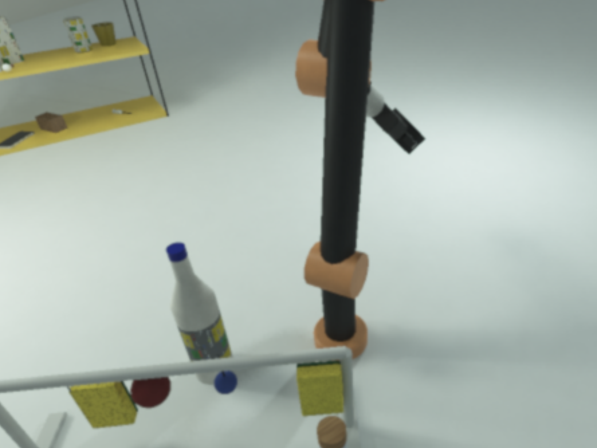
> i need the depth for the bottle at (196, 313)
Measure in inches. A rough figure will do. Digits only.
30
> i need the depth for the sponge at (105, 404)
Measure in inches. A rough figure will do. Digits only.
27
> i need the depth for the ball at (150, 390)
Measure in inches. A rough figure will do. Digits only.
26
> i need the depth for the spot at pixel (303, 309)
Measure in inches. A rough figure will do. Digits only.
39
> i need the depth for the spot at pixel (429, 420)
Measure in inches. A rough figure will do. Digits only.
30
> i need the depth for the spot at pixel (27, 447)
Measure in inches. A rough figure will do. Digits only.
29
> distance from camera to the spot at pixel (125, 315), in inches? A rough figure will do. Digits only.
41
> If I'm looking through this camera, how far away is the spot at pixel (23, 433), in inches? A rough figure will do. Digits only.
29
